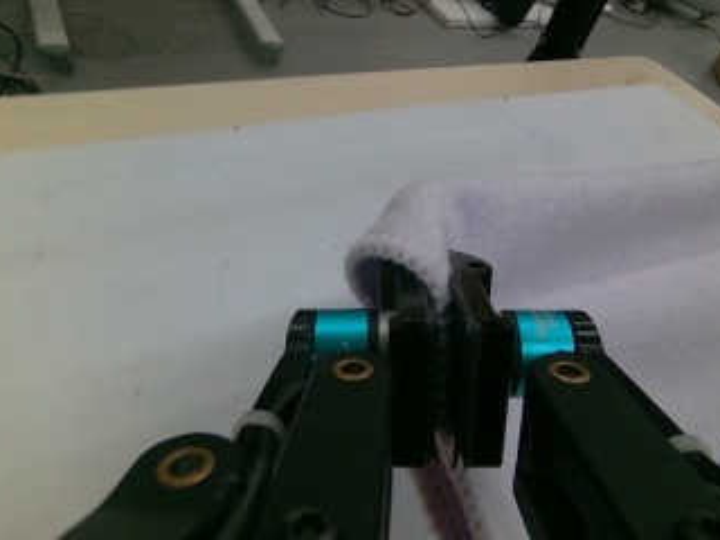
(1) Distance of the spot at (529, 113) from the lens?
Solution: Around 0.346 m
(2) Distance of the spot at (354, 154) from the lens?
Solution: Around 0.273 m
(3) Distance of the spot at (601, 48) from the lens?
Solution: Around 2.156 m
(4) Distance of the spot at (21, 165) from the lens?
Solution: Around 0.220 m
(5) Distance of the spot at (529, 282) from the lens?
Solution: Around 0.185 m
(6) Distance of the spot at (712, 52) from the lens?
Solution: Around 2.478 m
